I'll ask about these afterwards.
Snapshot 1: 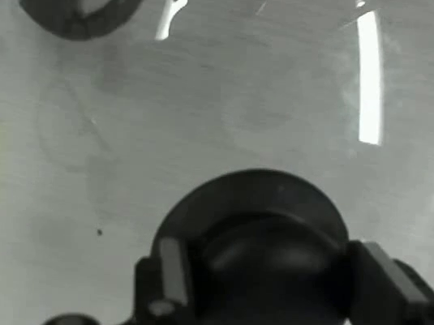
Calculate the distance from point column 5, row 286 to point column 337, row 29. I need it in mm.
335 mm
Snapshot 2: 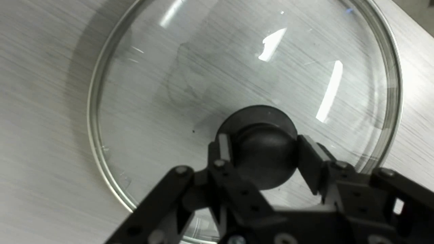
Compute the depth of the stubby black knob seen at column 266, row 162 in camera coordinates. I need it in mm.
156 mm
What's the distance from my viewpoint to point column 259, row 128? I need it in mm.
155 mm
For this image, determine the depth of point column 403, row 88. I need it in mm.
212 mm
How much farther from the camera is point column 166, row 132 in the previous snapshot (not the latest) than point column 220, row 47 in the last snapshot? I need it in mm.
234 mm
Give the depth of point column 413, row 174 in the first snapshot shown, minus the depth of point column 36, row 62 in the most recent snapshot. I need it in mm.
236 mm
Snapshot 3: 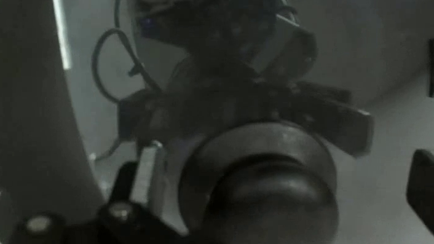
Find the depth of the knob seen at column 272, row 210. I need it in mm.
146 mm
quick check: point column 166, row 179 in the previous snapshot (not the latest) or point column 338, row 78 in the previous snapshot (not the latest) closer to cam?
point column 166, row 179 in the previous snapshot (not the latest)
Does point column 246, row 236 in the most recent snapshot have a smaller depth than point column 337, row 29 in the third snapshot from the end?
yes
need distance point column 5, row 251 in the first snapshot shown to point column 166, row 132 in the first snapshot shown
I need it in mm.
179 mm
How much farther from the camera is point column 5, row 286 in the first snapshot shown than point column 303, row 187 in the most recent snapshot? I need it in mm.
346 mm
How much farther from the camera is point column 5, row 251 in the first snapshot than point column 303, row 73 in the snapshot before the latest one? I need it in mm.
275 mm
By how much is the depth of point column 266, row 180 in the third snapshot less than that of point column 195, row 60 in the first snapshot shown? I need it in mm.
263 mm
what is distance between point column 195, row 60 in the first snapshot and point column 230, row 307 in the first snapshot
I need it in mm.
276 mm
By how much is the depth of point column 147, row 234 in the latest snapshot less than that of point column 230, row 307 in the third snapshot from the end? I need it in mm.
49 mm
